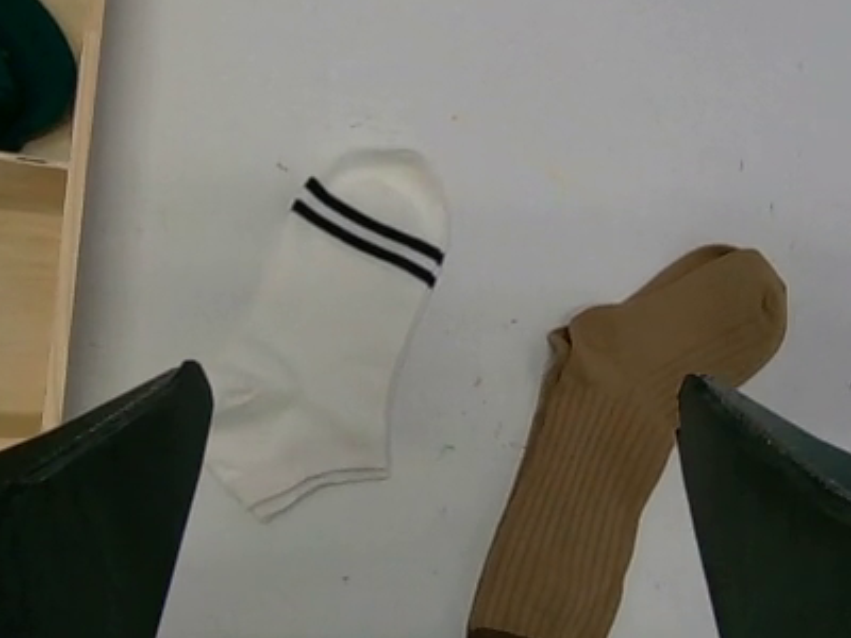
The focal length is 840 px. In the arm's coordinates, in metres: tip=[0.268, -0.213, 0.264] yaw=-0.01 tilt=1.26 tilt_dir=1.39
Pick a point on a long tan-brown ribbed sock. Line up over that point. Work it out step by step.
Long tan-brown ribbed sock: at (711, 315)
Where the gripper would land: (185, 493)
Error right in the picture ≈ 0.290 m
Error up in the picture ≈ 0.120 m
Picture right, in the arm's axes = (cos(yaw), sin(yaw)) = (cos(-0.01), sin(-0.01)) = (1.000, -0.010)
Picture up, in the arm's axes = (-sin(yaw), cos(yaw)) = (0.010, 1.000)
Move = error right × picture right + error up × picture up = 0.290 × (1.000, -0.010) + 0.120 × (0.010, 1.000) = (0.291, 0.117) m
Goal = tip + move = (0.268, -0.213) + (0.291, 0.117) = (0.559, -0.096) m
Length of the move = √(0.291² + 0.117²) = 0.314 m
Lined up to begin with (within 0.02 m)? 0.314 ≥ 0.02, so no
